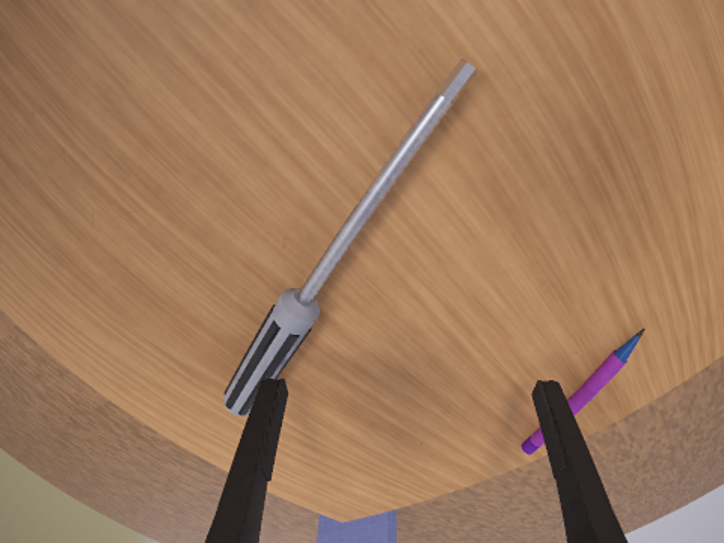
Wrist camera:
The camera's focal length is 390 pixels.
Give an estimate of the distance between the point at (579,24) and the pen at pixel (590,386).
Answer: 13.8 cm.
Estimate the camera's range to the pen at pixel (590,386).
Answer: 14.3 cm.
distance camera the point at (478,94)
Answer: 8.9 cm.
